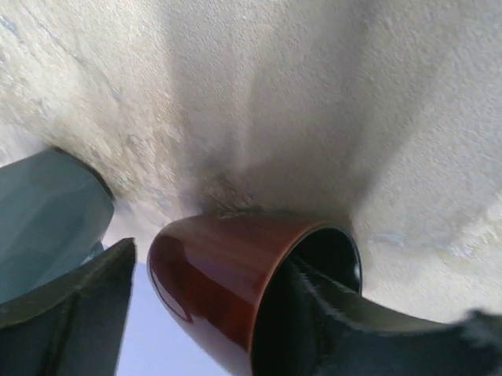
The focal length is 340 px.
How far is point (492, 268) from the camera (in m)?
0.12
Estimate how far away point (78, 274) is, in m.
0.10
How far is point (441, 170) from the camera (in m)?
0.10
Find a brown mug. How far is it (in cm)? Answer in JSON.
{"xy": [217, 254], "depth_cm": 12.6}
